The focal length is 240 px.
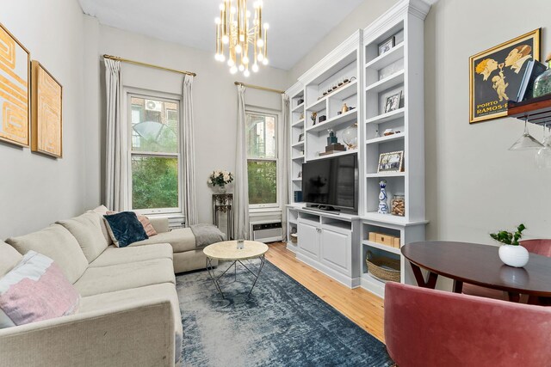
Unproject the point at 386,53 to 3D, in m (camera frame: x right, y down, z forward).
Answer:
(1.18, -1.38, 2.50)

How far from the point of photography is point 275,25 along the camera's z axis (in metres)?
3.53

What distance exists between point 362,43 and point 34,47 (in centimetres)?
321

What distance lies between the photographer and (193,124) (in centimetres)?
399

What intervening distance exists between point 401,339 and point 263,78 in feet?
15.4

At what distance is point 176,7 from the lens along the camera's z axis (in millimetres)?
3160

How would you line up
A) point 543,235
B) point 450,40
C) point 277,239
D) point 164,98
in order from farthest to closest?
1. point 277,239
2. point 164,98
3. point 450,40
4. point 543,235

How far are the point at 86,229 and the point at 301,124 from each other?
11.3ft

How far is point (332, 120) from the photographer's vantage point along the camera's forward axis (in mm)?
3283

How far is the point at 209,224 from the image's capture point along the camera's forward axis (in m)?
3.81

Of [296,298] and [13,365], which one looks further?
[296,298]

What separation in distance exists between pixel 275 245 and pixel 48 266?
352 cm

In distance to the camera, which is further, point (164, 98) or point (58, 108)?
point (164, 98)

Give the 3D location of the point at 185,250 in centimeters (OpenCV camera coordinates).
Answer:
(-116, 86, 303)

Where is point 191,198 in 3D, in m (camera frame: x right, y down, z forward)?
(-1.40, 0.26, 3.92)

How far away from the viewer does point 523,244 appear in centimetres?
161

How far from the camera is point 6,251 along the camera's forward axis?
1226mm

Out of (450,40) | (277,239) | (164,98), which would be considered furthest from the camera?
(277,239)

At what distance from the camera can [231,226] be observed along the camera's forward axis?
14.1 feet

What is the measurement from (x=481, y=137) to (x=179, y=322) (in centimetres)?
266

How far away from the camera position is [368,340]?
68.0 inches

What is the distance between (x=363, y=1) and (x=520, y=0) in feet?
5.76

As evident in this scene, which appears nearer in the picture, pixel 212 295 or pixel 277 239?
pixel 212 295
